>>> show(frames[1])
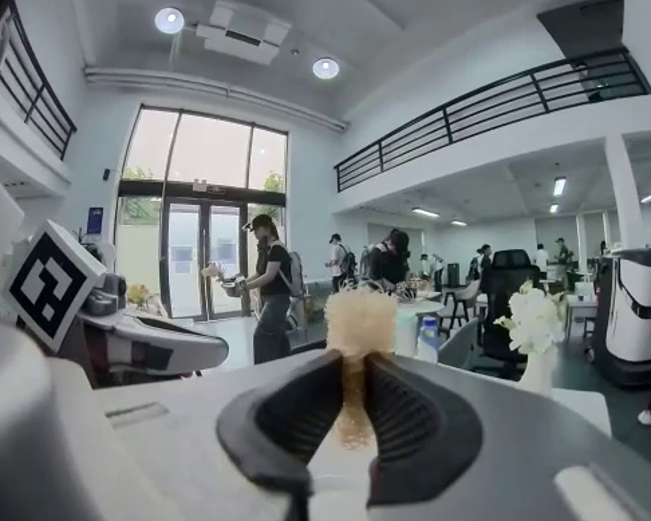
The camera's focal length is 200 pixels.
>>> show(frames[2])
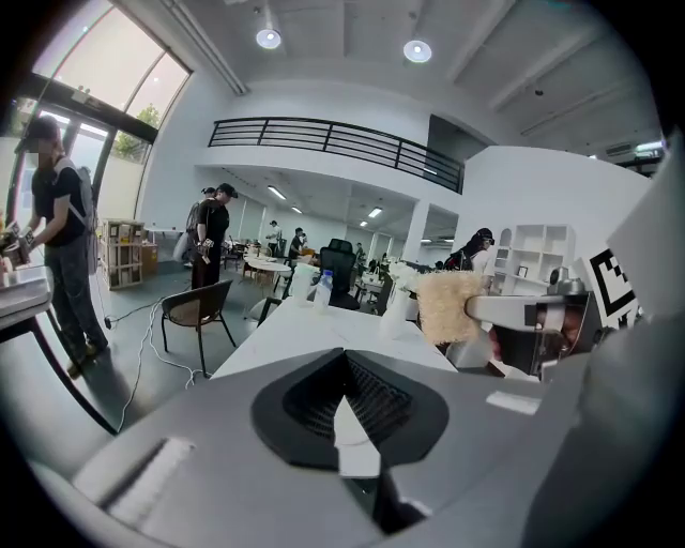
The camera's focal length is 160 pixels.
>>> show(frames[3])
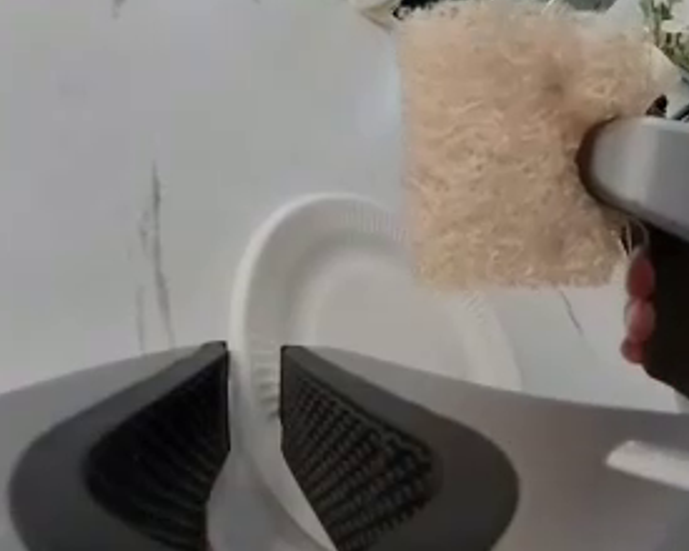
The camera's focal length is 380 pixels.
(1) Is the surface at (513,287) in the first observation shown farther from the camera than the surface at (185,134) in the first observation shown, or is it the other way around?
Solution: surface at (185,134) in the first observation shown
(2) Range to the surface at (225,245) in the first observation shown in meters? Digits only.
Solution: 4.19
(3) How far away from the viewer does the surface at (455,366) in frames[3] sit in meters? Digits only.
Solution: 0.19
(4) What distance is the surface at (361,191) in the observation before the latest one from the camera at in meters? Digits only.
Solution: 3.90
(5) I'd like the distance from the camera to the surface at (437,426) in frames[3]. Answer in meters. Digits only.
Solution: 0.08
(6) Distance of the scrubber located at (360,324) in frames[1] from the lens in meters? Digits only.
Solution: 0.10
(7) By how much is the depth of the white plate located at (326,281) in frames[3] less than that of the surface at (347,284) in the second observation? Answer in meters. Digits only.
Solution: 2.18
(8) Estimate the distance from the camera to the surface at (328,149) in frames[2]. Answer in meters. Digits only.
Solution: 3.21
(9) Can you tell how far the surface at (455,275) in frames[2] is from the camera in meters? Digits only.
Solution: 0.17
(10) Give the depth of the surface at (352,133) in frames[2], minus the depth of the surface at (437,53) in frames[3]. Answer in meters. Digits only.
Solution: 3.04
